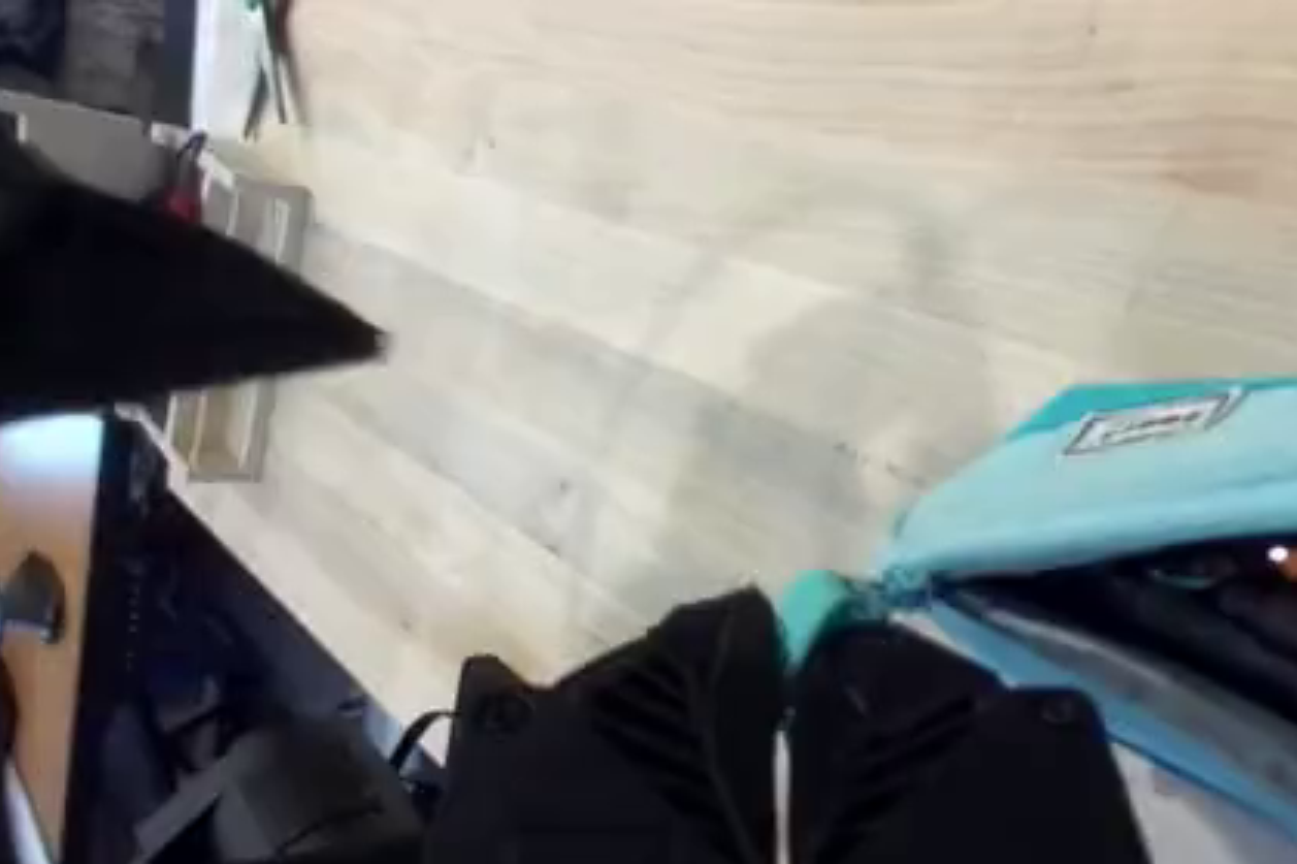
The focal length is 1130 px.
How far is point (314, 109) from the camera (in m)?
0.627
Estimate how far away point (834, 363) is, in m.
0.357
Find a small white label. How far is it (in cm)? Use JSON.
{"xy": [1168, 419], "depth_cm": 22.1}
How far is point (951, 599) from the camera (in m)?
0.207
